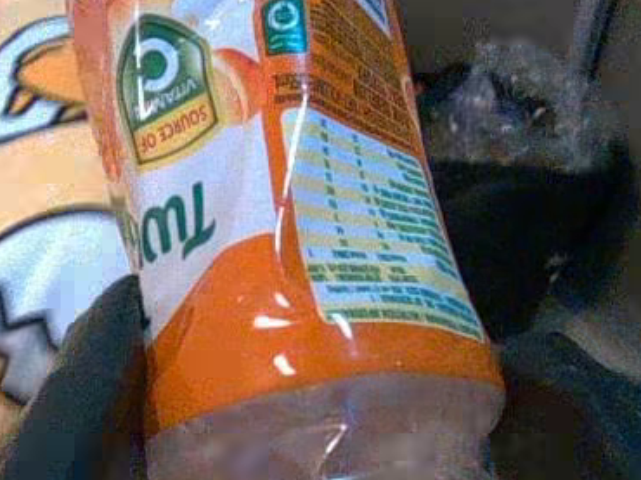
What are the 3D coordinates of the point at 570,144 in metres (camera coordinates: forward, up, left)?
(0.965, 0.122, -0.328)

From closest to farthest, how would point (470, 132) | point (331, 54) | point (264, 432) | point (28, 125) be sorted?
point (264, 432) → point (331, 54) → point (28, 125) → point (470, 132)

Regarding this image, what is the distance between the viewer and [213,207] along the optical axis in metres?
0.08

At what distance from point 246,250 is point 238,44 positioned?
3.0 centimetres

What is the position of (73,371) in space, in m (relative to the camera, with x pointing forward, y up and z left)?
(0.071, -0.014, 0.026)

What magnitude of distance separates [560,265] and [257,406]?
1.06 m

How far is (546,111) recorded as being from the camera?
1.01m

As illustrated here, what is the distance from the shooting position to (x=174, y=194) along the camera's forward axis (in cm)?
8.6

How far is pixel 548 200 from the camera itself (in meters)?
0.96

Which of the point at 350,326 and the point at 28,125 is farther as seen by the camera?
the point at 28,125

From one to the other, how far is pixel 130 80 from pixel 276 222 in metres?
0.04

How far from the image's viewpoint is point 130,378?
73mm

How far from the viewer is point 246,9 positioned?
9.4 centimetres

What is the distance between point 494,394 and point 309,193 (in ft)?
0.10

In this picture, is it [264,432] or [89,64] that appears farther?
[89,64]

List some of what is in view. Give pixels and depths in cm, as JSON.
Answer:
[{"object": "plastic bottle", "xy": [286, 226], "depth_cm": 7.7}]

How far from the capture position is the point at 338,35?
9.6 cm

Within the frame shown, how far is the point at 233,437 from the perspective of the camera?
0.07 metres
